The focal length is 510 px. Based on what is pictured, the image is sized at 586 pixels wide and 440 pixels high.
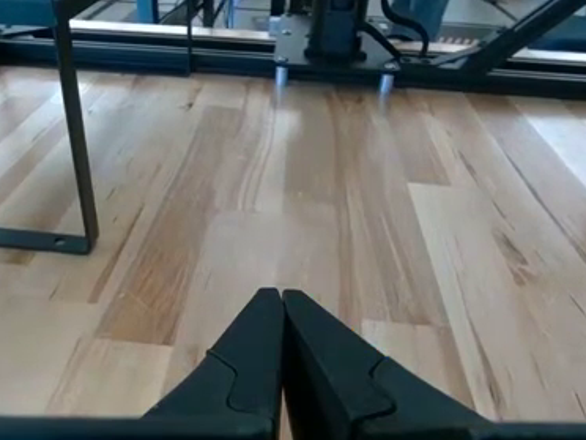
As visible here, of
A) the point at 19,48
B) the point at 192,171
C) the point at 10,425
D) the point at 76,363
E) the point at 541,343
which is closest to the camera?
the point at 10,425

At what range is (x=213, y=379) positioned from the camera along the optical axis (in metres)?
0.065

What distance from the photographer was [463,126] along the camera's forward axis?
472mm

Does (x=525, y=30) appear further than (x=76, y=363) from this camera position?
Yes

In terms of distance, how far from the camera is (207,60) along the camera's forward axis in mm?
534

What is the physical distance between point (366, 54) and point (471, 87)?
0.114 m

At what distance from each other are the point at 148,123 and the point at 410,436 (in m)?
0.410

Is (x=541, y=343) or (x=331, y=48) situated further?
(x=331, y=48)

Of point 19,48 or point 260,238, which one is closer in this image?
point 260,238

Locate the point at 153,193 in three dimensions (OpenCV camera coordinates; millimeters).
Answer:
(-93, -18, 334)

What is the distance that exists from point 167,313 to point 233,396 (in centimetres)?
19.3

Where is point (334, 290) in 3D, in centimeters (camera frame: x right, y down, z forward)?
(2.1, 3.7, 27.1)

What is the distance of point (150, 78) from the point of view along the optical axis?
1.690 feet

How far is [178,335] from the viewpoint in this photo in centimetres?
23.3

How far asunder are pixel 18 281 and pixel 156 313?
0.253ft

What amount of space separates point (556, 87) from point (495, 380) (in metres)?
0.416

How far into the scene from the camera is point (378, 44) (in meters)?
0.556

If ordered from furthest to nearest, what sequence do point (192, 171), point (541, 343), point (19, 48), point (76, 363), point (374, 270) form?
point (19, 48), point (192, 171), point (374, 270), point (541, 343), point (76, 363)

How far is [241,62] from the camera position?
53.4cm

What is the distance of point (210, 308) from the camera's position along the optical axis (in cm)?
25.0

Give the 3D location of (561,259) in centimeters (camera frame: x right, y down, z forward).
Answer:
(15.7, 2.3, 31.6)

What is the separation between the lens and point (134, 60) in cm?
53.1

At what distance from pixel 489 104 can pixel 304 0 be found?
214mm
